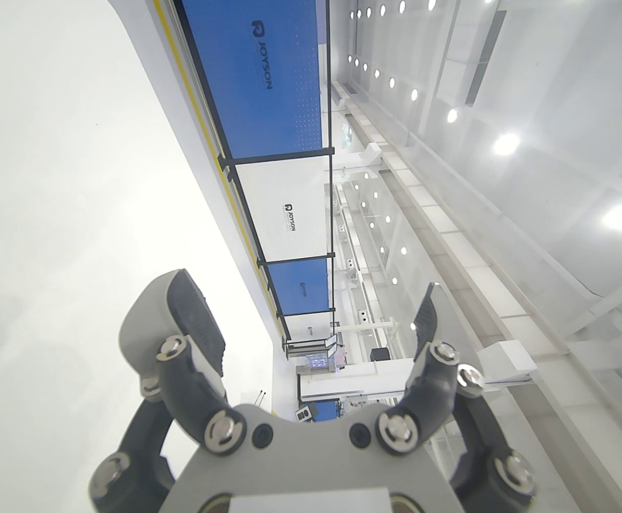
[INFO] estimated depth of the white table @ <64, 166>: 0.21m.
[INFO] the white panel @ <289, 217> camera depth: 2.49m.
[INFO] the surface at <329, 78> depth: 1.93m.
[INFO] farther from lens, the surface at <347, 379> or the blue panel @ <258, 73>: The surface at <347, 379>.
